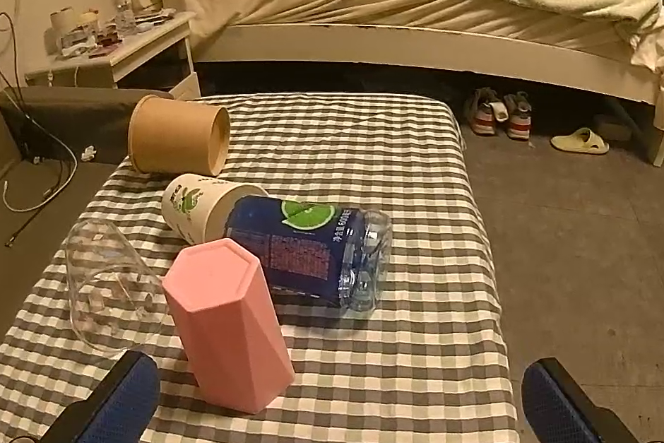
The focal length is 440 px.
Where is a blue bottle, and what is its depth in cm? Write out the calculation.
Location: (325, 252)
Edge pixels: (226, 227), (383, 265)
Size in the image = √((383 − 226)² + (265 − 227)²) = 162 px
True size ≈ 10.9 cm
Distance = focal length × true size ÷ size in the image = 440 × 10.9 ÷ 162 = 29.6 cm
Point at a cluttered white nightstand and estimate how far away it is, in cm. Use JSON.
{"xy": [140, 49], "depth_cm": 110.6}
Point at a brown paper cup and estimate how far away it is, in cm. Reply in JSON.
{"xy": [172, 138], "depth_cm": 39.9}
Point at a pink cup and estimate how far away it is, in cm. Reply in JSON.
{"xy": [215, 287], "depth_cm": 20.8}
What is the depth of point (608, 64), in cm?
120.6
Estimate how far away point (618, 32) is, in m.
1.12
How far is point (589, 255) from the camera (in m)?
1.05
